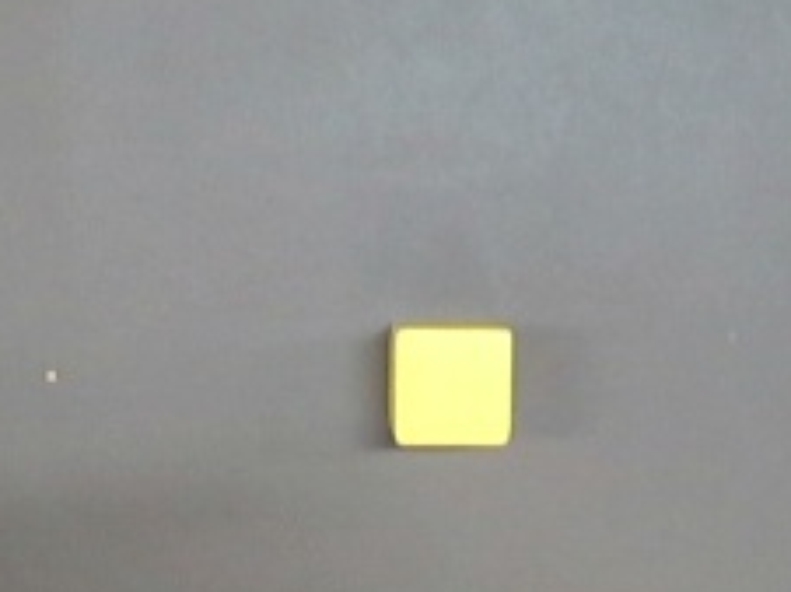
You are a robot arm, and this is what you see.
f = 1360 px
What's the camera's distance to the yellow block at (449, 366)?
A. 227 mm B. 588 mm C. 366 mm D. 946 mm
B

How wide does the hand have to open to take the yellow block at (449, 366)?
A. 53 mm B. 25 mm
A

